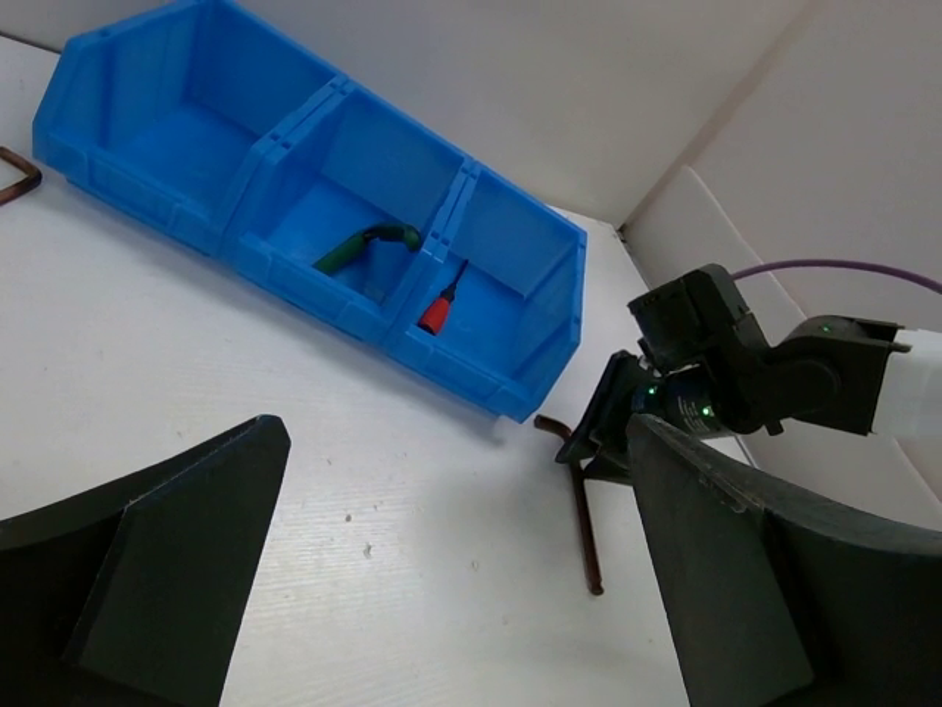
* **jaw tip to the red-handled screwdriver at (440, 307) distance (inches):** 17.6
